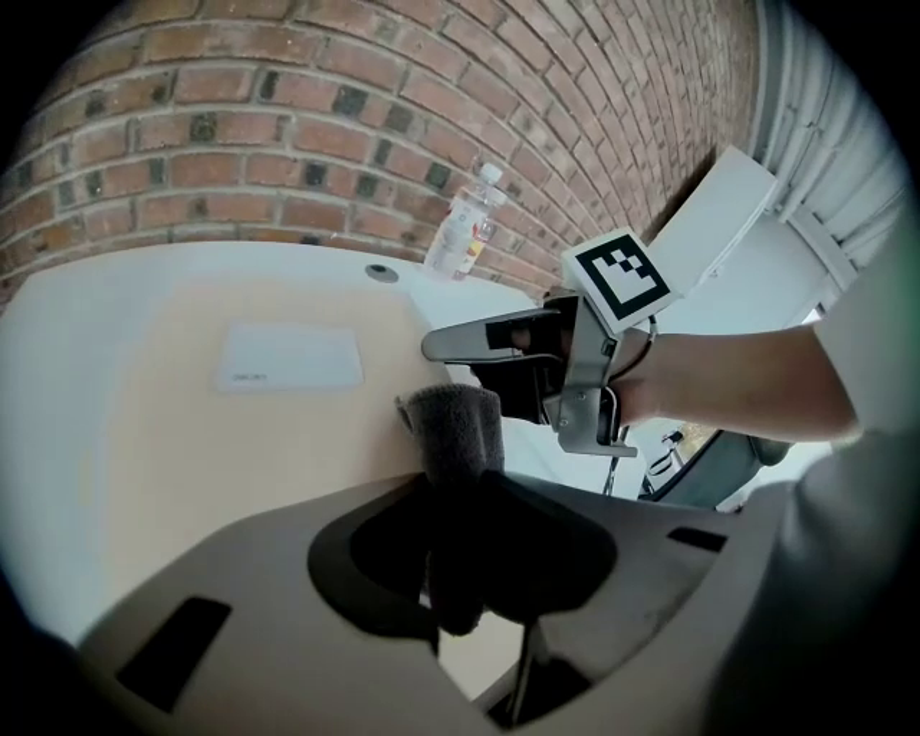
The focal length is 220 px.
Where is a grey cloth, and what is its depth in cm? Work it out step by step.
Location: (454, 420)
Edges: (442, 385), (474, 481)
Apparent span = √((474 - 442)² + (481 - 385)²) = 101 px
Physical span ≈ 4.6 cm
Depth = focal length × physical span / apparent span = 220 × 4.6 / 101 = 10.0 cm
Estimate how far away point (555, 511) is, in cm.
5.8
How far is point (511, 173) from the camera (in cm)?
35.2
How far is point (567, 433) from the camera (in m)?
0.14
